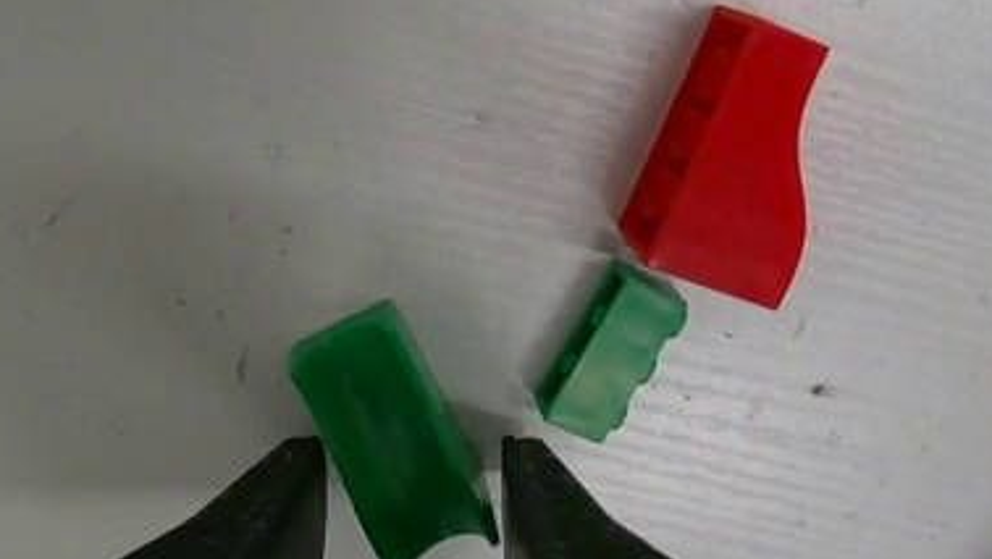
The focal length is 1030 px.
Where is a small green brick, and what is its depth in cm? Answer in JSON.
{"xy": [612, 350], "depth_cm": 14.0}
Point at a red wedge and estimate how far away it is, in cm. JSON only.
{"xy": [728, 158], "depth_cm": 12.2}
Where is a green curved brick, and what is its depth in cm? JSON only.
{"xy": [387, 442], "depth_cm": 14.0}
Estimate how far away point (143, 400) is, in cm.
14.3
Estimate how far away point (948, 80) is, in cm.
13.5
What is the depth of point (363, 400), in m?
0.138
